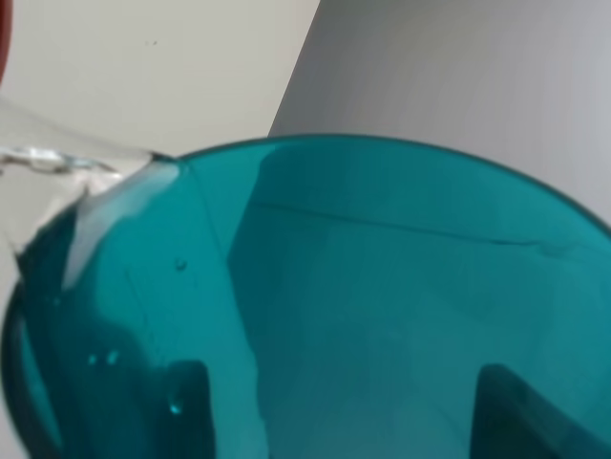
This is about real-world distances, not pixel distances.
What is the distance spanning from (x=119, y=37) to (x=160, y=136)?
0.057m

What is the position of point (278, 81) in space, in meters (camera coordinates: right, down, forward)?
(-0.022, -0.111, 0.436)

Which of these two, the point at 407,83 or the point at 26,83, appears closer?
the point at 26,83

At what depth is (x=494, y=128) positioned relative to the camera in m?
0.468

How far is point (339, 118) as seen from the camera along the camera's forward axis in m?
0.541

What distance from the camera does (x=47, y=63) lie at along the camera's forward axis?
226 mm

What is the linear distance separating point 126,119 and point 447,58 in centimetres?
33.5

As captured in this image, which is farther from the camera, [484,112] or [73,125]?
[484,112]

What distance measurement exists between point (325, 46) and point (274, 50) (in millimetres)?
161

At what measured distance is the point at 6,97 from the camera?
0.210 metres

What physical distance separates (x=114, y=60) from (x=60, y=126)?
0.146 ft

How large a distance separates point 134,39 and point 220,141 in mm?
102

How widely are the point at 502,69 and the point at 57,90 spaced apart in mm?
376

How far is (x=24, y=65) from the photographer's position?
215 millimetres

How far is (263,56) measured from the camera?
15.92 inches

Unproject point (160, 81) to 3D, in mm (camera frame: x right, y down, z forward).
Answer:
(-75, -76, 298)

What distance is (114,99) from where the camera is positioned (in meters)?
0.267

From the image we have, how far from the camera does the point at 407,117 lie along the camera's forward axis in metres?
0.511

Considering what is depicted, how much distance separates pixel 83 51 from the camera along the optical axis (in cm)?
24.3

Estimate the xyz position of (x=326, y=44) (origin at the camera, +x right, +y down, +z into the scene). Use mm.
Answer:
(18, -181, 568)
